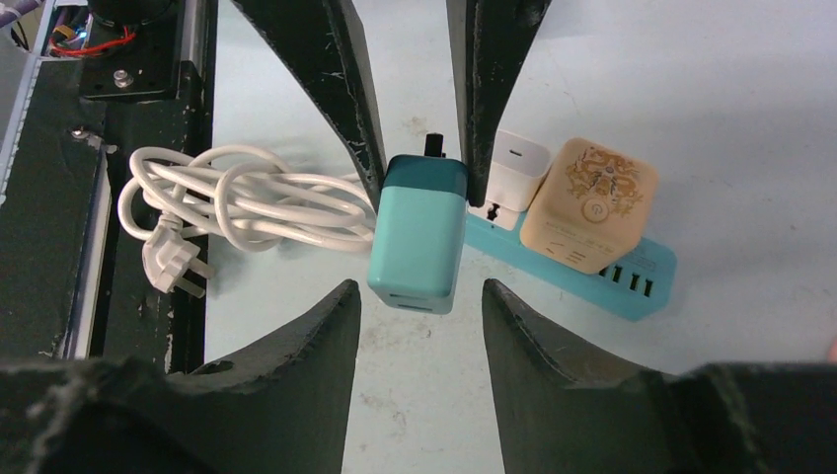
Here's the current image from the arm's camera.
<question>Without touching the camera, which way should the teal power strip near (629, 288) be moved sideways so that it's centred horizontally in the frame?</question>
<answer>left</answer>
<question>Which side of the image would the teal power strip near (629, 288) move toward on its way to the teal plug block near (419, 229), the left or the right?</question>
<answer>left</answer>
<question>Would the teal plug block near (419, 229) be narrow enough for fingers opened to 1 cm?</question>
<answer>No.</answer>
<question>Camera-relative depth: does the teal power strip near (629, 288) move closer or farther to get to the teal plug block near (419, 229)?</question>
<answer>closer</answer>
